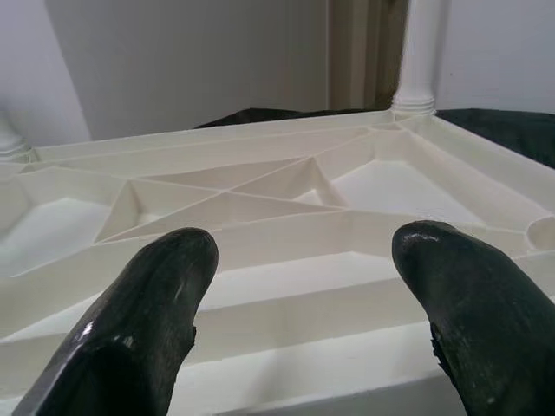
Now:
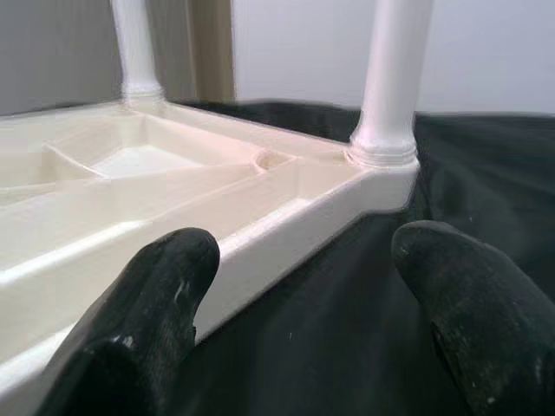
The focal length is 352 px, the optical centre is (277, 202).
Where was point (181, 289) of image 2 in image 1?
on the gripper
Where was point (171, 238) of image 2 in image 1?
on the gripper
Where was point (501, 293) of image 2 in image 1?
on the gripper
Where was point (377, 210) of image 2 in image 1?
out of view
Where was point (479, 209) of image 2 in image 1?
out of view
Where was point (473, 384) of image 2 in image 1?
on the gripper
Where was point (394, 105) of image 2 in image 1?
out of view
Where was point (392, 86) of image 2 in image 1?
out of view
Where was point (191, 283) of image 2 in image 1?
on the gripper
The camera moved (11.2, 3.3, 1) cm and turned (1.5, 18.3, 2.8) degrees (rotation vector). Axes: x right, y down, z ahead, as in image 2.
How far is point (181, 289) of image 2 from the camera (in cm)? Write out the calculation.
Match in image 1: it moves with the camera, so can't triangulate
Depth by eye ≈ 7.2 cm
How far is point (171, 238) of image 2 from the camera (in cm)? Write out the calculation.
Match in image 1: it moves with the camera, so can't triangulate
Depth by eye ≈ 8.2 cm
